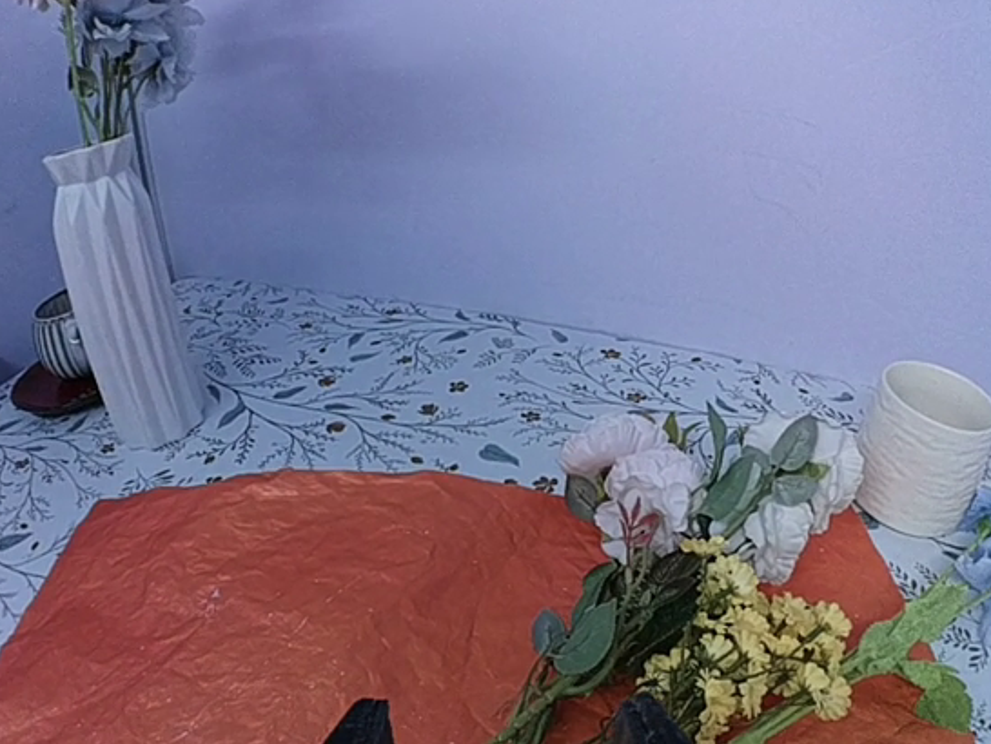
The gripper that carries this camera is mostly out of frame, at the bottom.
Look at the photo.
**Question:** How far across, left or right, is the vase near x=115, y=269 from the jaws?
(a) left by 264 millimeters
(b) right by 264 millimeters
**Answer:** (a)

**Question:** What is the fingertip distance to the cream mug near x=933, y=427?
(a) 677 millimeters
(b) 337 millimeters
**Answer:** (b)

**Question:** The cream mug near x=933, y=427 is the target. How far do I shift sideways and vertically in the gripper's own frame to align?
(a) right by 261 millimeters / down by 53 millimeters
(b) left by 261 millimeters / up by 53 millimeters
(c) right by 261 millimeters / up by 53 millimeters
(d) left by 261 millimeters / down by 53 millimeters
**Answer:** (a)

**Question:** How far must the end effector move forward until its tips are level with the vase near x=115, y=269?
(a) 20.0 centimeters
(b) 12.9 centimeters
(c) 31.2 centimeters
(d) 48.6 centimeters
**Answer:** (c)

